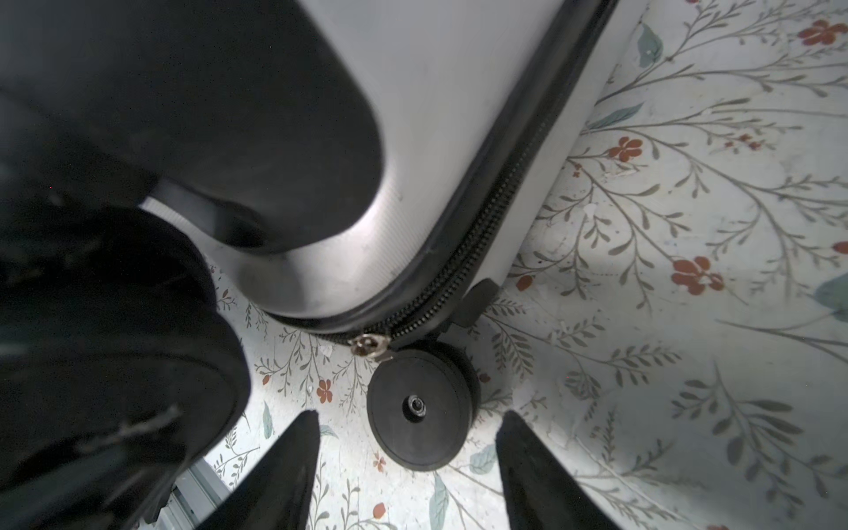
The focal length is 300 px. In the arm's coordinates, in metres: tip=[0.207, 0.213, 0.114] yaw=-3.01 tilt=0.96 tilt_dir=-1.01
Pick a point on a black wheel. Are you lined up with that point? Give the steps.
Black wheel: at (422, 389)
Going straight down, the gripper lands at: (471, 411)
Error right in the picture ~ -0.025 m
Error up in the picture ~ 0.010 m
Picture right, in the arm's axes = (cos(yaw), sin(yaw)) = (cos(-3.01), sin(-3.01)) = (-0.991, -0.131)
Picture up, in the arm's axes = (-sin(yaw), cos(yaw)) = (0.131, -0.991)
Move = error right * picture right + error up * picture up = -0.025 * (-0.991, -0.131) + 0.010 * (0.131, -0.991) = (0.026, -0.007) m
New position = tip + move = (0.207, 0.213) + (0.026, -0.007) = (0.233, 0.206) m
Length of the move = sqrt(0.026**2 + (-0.007)**2) = 0.027 m
Lined up (within 0.02 m)? 0.027 >= 0.02, so no
